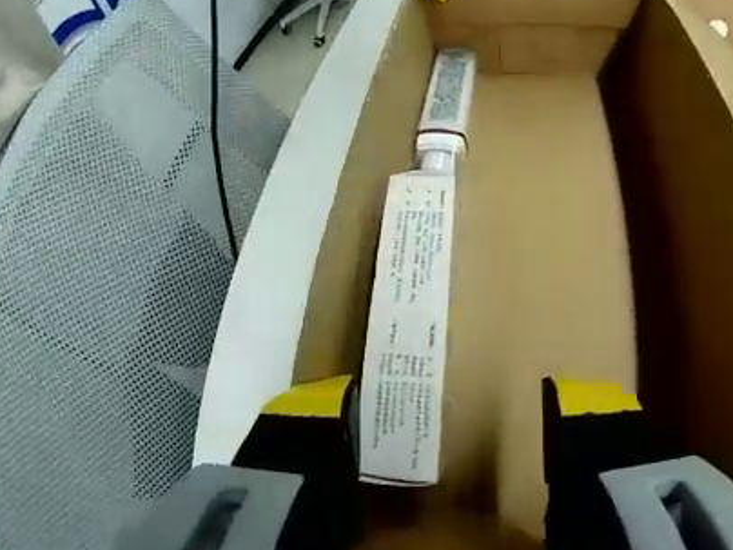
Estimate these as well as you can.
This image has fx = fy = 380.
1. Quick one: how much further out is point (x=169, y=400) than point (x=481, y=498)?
My estimate is 3.4 inches.
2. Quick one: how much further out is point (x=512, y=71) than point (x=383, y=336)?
My estimate is 4.0 inches.
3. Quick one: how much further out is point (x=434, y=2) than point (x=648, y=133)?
My estimate is 1.3 inches.
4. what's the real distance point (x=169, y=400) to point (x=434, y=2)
12.6 inches or so.
